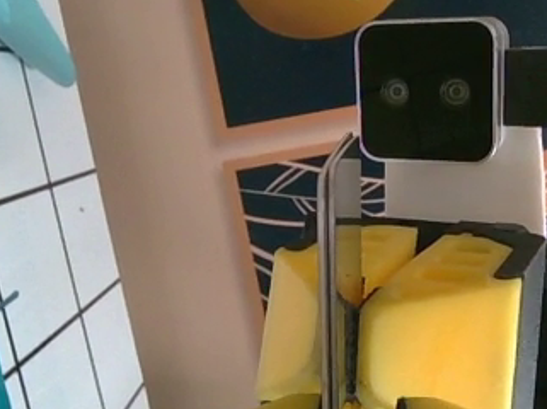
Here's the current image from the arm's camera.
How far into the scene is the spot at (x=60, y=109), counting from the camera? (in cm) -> 56.3
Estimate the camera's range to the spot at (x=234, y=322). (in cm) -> 68.8
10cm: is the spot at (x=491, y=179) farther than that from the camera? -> yes
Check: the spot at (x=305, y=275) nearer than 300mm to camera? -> yes
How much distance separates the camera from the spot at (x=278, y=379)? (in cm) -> 13.5
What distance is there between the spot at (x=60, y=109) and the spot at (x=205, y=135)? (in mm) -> 143
